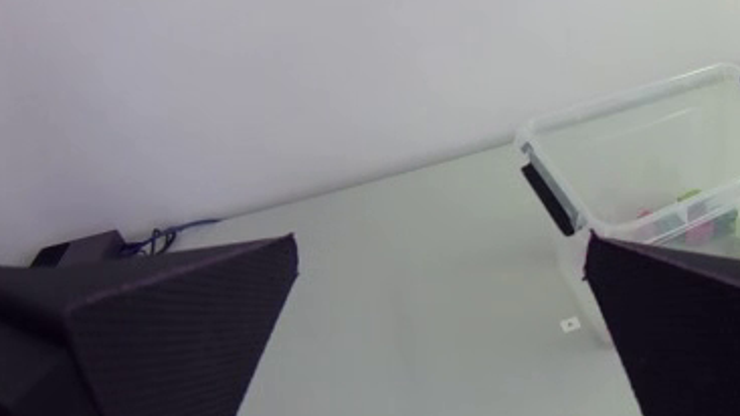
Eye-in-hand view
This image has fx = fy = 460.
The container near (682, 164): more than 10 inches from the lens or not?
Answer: Yes
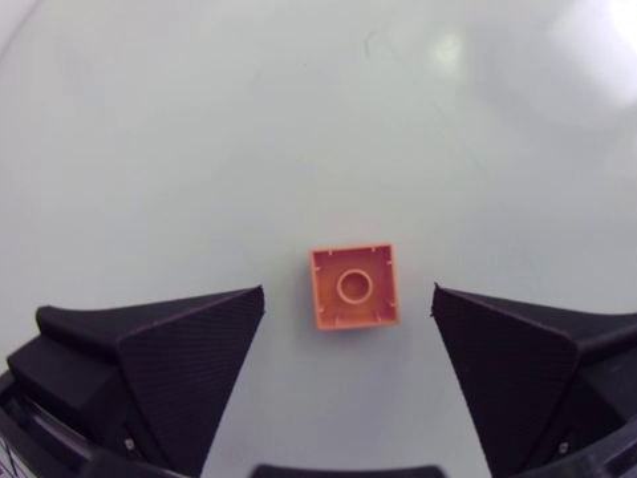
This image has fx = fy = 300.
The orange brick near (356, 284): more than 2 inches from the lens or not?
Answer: Yes
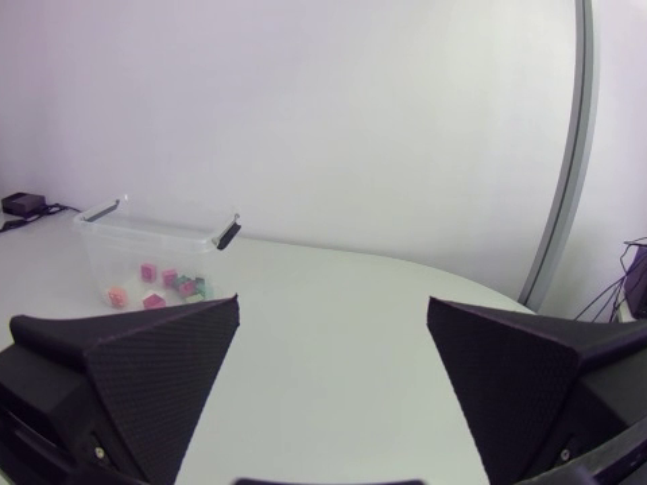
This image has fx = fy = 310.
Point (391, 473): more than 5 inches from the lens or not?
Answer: Yes
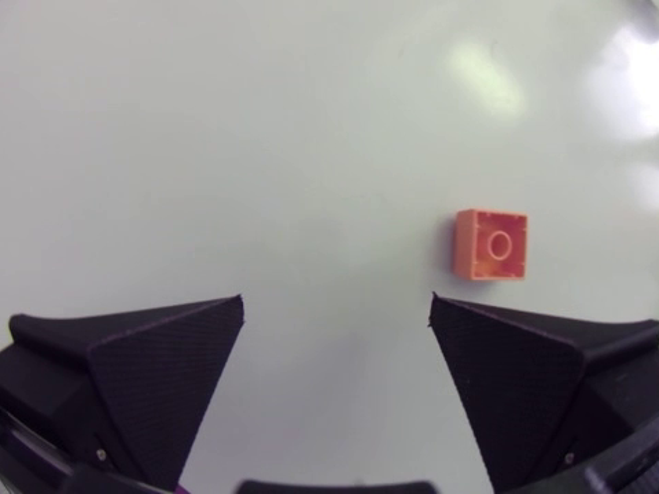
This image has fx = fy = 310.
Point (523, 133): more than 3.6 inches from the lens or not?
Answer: Yes
